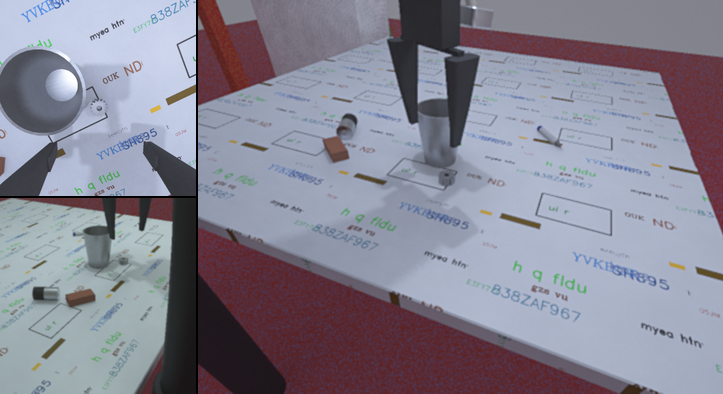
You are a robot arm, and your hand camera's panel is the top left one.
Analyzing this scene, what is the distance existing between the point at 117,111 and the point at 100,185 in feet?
0.504

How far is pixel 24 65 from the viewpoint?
0.476ft

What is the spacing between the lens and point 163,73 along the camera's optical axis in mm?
240

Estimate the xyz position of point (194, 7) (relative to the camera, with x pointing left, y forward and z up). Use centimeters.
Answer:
(-15.5, 22.6, 14.6)

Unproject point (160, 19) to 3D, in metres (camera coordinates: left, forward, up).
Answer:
(-0.101, 0.225, 0.128)

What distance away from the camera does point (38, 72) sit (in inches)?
7.24

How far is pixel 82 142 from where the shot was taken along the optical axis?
0.250 meters

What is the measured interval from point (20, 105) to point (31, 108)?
0.051ft

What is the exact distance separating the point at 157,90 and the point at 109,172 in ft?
0.589

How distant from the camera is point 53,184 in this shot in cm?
26.1

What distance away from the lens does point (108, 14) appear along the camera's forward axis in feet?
0.715

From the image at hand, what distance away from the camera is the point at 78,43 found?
222 mm

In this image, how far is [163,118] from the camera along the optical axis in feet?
0.832

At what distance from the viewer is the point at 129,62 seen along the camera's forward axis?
233mm

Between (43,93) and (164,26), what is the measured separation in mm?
226

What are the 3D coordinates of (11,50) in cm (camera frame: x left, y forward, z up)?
(14.3, 21.6, 7.8)

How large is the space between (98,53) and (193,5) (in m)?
0.169
